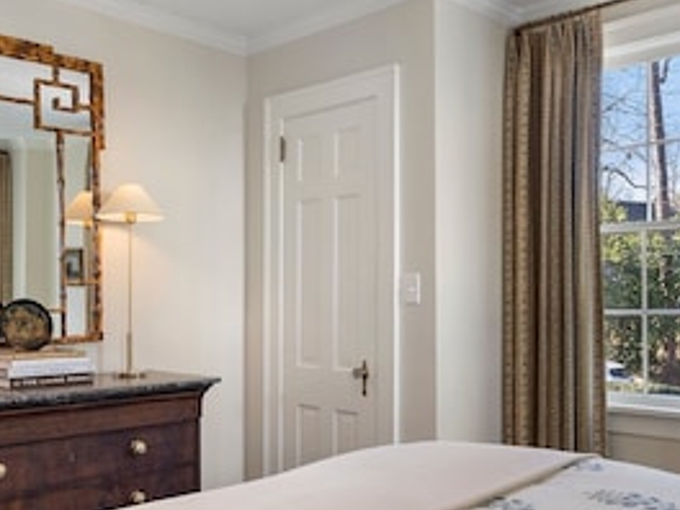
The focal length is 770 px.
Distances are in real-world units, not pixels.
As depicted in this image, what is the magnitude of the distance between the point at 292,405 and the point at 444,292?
1.01 metres

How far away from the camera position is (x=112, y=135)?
347 cm

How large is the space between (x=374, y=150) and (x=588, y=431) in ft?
5.00

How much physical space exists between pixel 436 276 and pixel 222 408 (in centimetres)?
136

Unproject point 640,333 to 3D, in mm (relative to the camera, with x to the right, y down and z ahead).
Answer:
(1308, 347, 3319)

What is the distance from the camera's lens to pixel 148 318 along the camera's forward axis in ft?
11.6

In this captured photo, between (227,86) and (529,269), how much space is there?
1784 mm

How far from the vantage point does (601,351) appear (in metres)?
3.21

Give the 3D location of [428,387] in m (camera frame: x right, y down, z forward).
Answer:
(0.37, 0.56, 3.18)

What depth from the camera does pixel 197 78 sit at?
12.6 feet

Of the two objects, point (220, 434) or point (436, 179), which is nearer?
point (436, 179)

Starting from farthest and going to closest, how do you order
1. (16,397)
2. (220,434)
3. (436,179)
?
(220,434), (436,179), (16,397)

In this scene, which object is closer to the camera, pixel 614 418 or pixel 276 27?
pixel 614 418

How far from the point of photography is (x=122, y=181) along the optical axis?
3496 millimetres

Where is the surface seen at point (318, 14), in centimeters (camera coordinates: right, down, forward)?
(-10, -113, 370)

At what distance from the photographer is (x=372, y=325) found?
11.2 feet

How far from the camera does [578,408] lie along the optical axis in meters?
3.23

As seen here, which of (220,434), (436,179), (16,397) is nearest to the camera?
(16,397)

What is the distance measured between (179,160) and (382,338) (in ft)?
4.32

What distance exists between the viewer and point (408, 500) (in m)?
1.54

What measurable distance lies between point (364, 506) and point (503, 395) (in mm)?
2110

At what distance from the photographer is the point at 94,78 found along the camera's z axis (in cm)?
340

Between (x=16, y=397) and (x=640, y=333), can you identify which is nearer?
(x=16, y=397)
